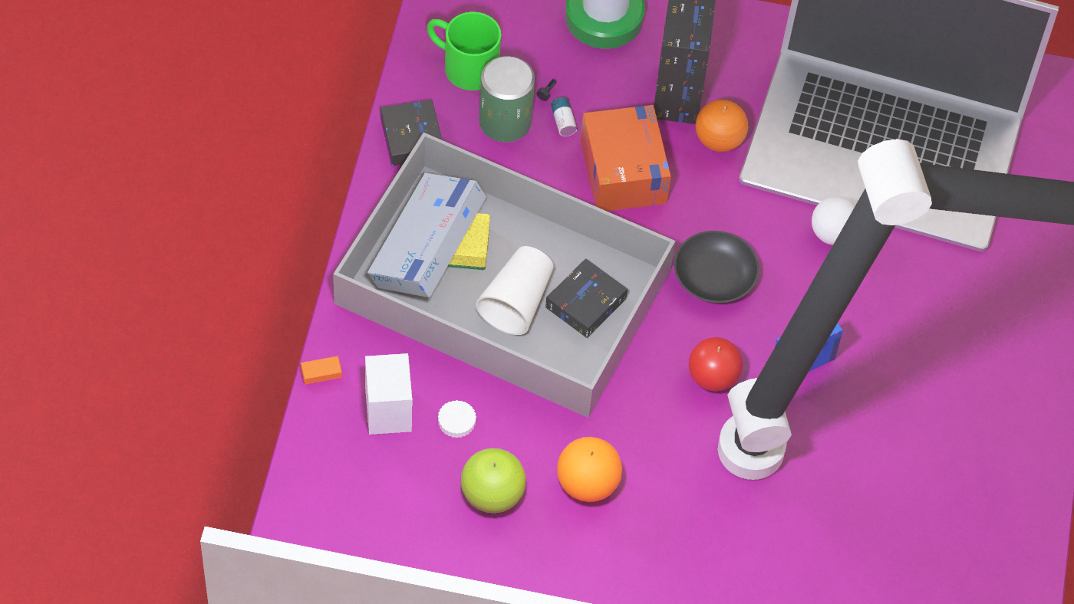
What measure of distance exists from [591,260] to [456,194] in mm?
214

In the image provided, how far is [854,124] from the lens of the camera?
3827 millimetres

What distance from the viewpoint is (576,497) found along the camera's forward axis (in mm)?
3473

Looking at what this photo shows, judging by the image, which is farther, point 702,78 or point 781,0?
point 781,0

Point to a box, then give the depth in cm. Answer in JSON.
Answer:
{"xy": [407, 127], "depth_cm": 376.9}

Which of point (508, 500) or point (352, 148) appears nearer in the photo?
point (508, 500)

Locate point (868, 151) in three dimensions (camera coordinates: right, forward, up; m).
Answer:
(0.374, 3.052, 0.170)

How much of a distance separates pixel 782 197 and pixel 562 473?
56.9 cm

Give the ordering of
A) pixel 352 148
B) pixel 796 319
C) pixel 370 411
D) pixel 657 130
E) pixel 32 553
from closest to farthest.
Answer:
pixel 796 319 → pixel 370 411 → pixel 657 130 → pixel 32 553 → pixel 352 148

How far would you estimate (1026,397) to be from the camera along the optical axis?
11.874ft

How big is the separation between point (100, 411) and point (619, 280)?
1043 mm

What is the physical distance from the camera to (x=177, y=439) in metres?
4.291

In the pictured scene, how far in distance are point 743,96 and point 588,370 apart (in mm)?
515

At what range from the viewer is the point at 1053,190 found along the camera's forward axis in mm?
3127

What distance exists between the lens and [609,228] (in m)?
3.676

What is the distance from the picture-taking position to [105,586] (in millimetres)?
4150

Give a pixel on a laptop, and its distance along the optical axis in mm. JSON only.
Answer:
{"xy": [897, 90], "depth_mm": 3863}

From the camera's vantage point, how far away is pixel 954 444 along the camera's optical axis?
3.576m

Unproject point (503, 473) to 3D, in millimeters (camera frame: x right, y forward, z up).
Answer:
(-42, 3435, -217)
